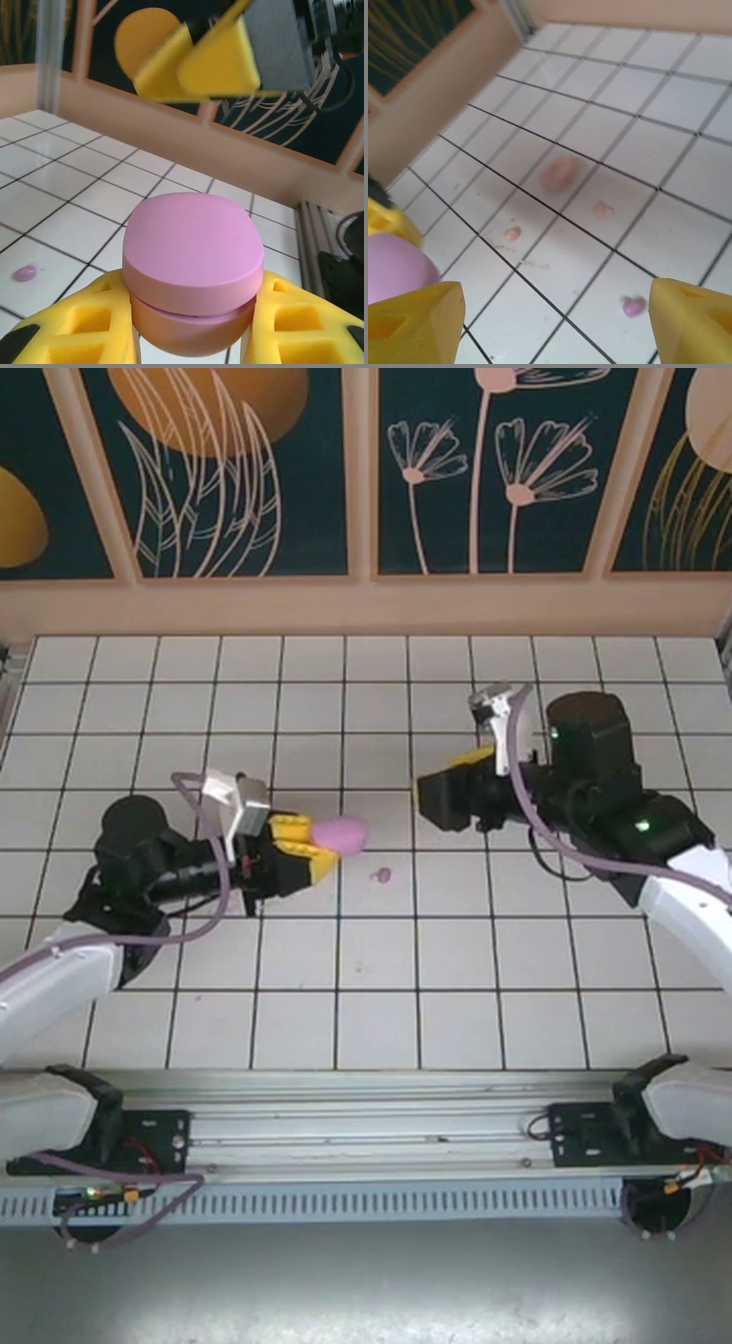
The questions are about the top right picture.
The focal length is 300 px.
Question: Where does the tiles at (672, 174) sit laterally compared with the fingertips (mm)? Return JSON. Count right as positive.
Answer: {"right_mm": 159}

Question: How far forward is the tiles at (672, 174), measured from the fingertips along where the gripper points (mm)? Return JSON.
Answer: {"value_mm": 293}

